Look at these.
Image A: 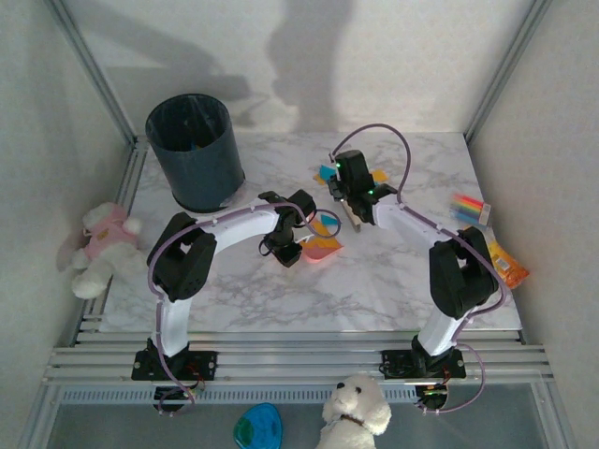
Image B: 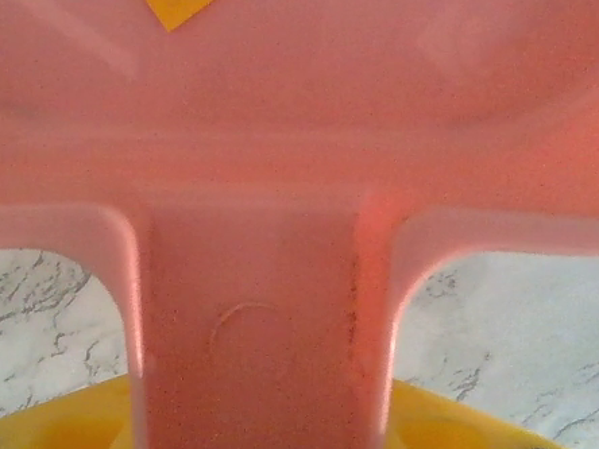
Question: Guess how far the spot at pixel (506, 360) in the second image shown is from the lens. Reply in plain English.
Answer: 4.9 in from the camera.

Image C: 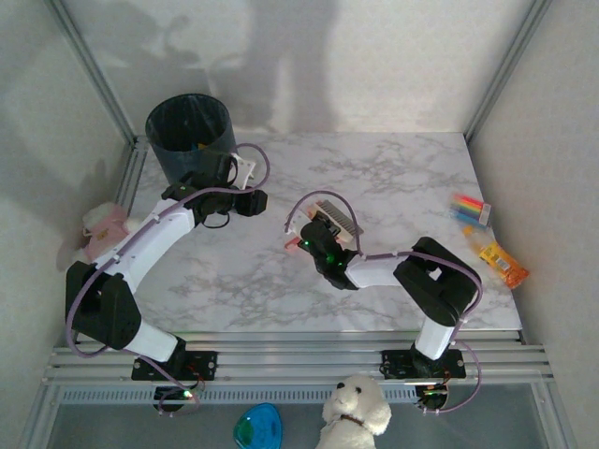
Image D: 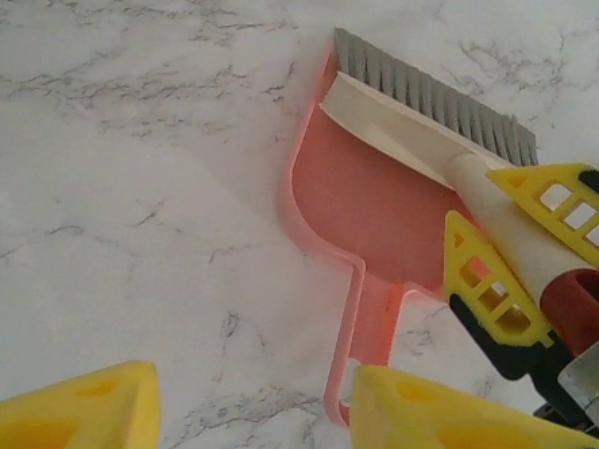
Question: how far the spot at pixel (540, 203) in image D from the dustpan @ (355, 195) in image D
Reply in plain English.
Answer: It comes to 5.0 in.

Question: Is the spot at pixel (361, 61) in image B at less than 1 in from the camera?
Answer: no

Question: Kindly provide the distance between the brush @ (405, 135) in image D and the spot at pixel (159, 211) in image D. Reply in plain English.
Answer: They're about 5.4 in apart.

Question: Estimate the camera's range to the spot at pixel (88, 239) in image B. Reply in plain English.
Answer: 2.0 in or so.

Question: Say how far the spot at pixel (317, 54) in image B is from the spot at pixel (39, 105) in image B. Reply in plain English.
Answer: I'd say 1.7 in.

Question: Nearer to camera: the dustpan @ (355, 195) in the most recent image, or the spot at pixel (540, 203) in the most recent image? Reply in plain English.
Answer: The spot at pixel (540, 203) in the most recent image is closest.

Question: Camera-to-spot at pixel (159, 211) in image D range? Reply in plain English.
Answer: The spot at pixel (159, 211) in image D sits about 10.8 in away.

